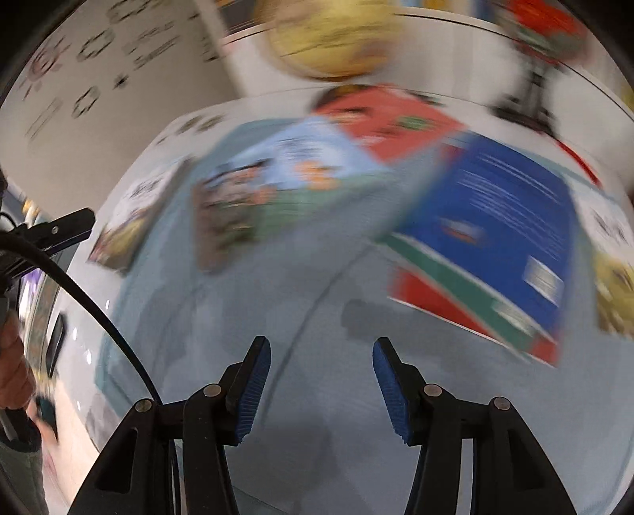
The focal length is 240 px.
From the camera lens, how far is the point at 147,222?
0.931 ft

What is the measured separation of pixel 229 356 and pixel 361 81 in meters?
0.516

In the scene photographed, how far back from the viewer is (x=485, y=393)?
0.136 m

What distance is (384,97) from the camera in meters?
0.294

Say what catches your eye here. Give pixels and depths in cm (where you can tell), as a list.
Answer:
- red book (388,119): 27.5 cm
- dark phone (56,345)
- dark blue book (507,222): 17.3 cm
- light-blue book (285,178): 25.3 cm

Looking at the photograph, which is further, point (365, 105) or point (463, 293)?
point (365, 105)

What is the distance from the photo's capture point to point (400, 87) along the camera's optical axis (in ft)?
1.141

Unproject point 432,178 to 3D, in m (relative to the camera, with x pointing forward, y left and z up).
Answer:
(0.220, -0.117, 0.106)

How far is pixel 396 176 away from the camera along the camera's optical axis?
231 mm

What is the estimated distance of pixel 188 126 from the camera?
48.3cm

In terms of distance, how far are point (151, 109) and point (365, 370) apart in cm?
180.2

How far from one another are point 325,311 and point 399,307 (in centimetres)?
5.7

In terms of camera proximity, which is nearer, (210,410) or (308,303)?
(210,410)

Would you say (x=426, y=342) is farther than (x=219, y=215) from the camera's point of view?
No

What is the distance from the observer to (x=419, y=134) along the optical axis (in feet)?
0.832

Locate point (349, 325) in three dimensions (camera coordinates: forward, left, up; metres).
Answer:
(0.181, -0.023, -0.034)

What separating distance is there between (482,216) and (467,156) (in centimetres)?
9.2

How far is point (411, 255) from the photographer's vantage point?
0.614ft
